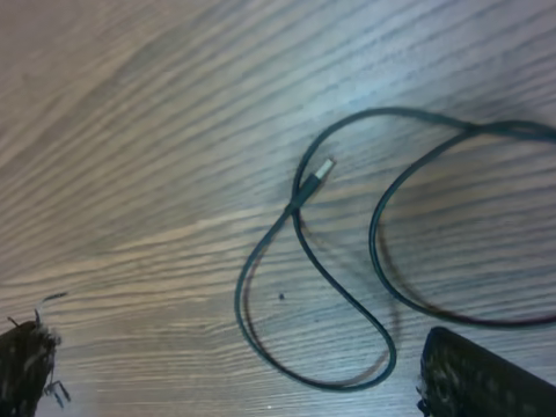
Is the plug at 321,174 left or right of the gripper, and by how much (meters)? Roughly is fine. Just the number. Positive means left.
-0.04

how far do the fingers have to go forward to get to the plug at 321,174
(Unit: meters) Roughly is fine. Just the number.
0.12

